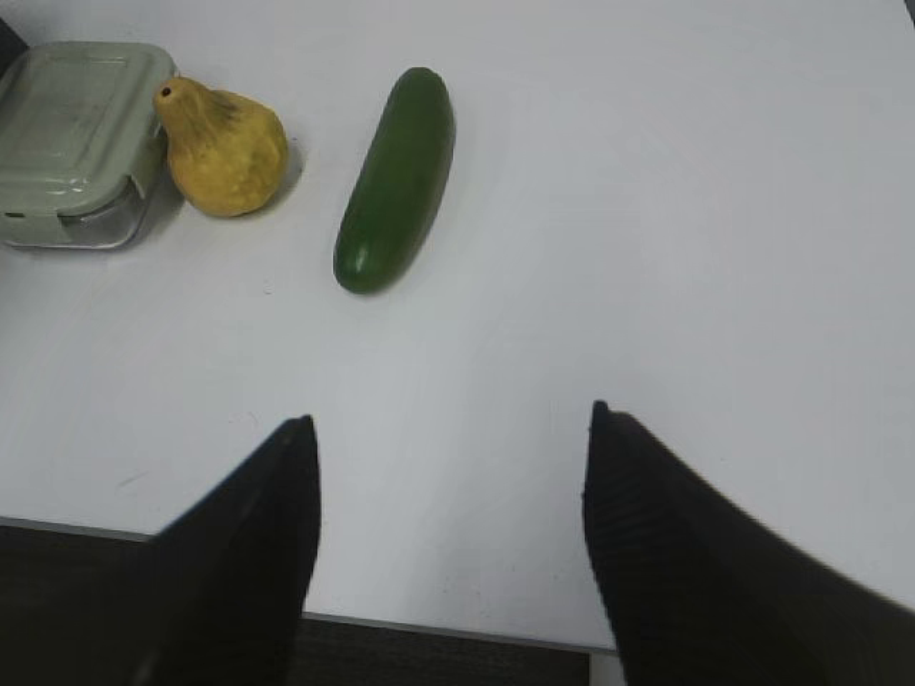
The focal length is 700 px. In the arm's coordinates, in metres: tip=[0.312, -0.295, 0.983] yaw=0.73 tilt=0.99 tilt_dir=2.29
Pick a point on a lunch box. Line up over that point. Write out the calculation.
Lunch box: pixel (79, 136)
Where the gripper would land: (438, 652)
Error right in the picture ≈ -0.200 m
Error up in the picture ≈ 0.255 m
Picture right, in the arm's axes = (cos(yaw), sin(yaw)) = (cos(0.73), sin(0.73)) = (0.745, 0.667)
Picture up, in the arm's axes = (-sin(yaw), cos(yaw)) = (-0.667, 0.745)
Move = error right × picture right + error up × picture up = -0.200 × (0.745, 0.667) + 0.255 × (-0.667, 0.745) = (-0.319, 0.057) m
New position = tip + move = (0.312, -0.295) + (-0.319, 0.057) = (-0.007, -0.238) m
Length of the move = √((-0.319)² + 0.057²) = 0.324 m
Lined up to begin with (within 0.02 m)? 0.324 ≥ 0.02, so no
